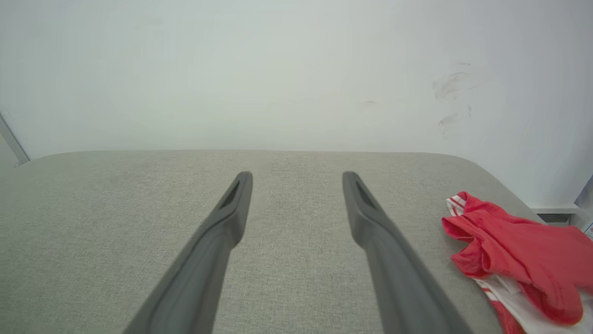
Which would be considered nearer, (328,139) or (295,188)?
(295,188)

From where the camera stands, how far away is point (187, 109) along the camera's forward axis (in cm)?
67.2

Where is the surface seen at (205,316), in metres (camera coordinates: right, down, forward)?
(-0.024, 0.040, 0.061)

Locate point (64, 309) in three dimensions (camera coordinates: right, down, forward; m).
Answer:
(-0.238, 0.146, 0.220)

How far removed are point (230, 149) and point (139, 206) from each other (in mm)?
392

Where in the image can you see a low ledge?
(550, 209)

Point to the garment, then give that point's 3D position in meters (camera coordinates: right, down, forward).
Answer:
(520, 261), at (0.206, 0.087, 0.203)

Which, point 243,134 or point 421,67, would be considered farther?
point 243,134

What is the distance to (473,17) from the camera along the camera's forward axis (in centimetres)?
50.0

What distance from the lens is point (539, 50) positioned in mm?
511

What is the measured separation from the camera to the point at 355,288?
0.23 meters

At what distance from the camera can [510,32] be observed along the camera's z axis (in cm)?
50.4

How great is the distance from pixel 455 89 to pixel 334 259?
0.57 m

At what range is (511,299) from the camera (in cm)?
20.9

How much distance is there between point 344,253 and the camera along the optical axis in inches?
10.55

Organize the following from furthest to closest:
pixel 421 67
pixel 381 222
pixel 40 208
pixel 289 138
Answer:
1. pixel 289 138
2. pixel 421 67
3. pixel 40 208
4. pixel 381 222

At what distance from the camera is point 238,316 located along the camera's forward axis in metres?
0.21

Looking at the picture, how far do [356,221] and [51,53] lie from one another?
0.99 meters

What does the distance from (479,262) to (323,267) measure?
6.06 inches
